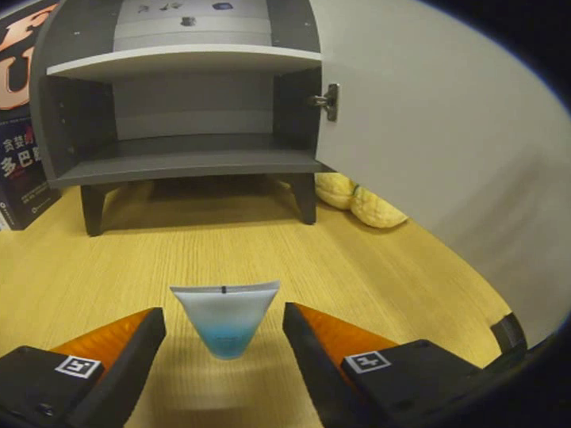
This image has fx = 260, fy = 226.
depth order pixel [365, 342] vs pixel [310, 301] - farther	pixel [310, 301]
distance camera to pixel [130, 173]	219 mm
depth at pixel [166, 286]	206 mm
